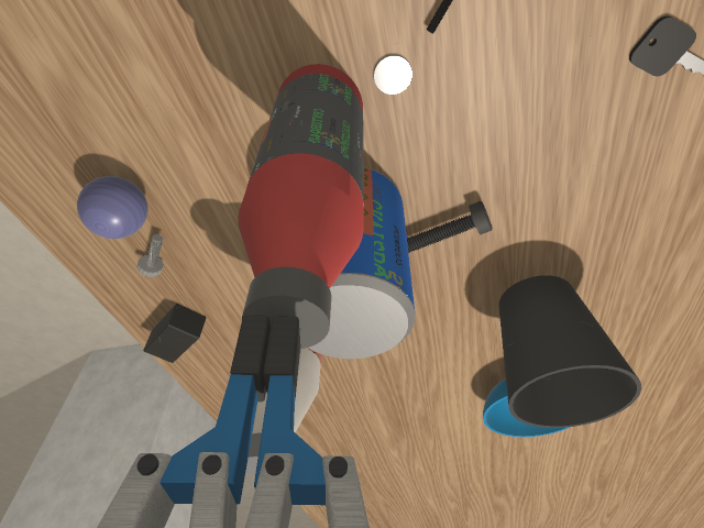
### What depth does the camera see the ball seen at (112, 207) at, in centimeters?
Roughly 28.0 cm from the viewpoint.

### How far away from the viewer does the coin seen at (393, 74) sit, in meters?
That's 0.252 m.

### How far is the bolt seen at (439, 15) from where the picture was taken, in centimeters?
Somewhere near 22.7 cm.

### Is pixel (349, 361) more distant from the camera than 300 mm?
yes

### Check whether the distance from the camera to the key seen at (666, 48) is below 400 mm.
yes

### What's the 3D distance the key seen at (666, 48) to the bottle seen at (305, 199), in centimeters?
22.5 cm

